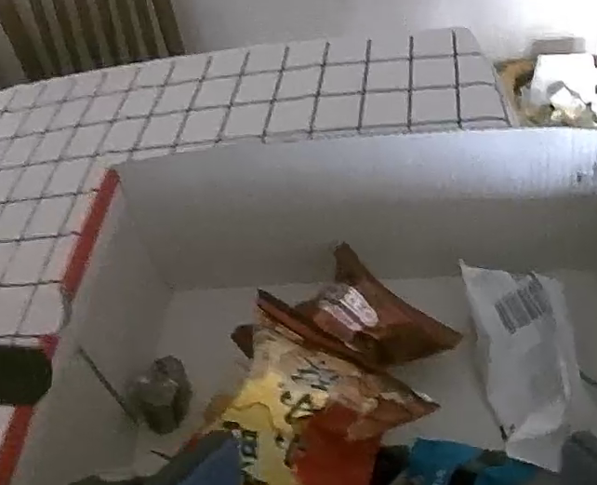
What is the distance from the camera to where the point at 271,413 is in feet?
0.871

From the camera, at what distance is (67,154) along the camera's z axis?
0.594 meters

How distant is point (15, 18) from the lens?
130.3 cm

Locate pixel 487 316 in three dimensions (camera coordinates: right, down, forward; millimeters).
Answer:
(97, 38, 347)

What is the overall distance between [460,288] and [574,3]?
102.9cm

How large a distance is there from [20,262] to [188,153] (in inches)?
8.69

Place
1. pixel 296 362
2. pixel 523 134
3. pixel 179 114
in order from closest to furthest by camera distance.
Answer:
1. pixel 296 362
2. pixel 523 134
3. pixel 179 114

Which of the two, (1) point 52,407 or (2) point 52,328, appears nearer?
(1) point 52,407

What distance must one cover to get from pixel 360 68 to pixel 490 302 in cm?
29.8

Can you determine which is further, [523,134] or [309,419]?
[523,134]

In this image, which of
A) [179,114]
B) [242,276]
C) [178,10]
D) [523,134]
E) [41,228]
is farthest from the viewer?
[178,10]

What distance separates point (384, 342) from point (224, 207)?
0.121m

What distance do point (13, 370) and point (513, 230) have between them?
0.899 ft

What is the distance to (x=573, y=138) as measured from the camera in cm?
32.3

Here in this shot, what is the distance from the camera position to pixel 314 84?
22.84 inches

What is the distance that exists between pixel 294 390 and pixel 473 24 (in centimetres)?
115.5

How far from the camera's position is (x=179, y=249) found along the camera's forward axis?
416mm

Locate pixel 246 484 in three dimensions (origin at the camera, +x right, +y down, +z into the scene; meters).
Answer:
(-0.023, 0.097, 0.268)

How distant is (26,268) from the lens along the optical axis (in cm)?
50.1

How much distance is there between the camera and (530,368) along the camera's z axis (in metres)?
0.330

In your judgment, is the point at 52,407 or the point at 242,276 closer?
the point at 52,407

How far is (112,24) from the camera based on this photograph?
128.3cm

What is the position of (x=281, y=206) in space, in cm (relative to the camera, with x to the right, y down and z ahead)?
(-1.0, -2.0, 38.2)
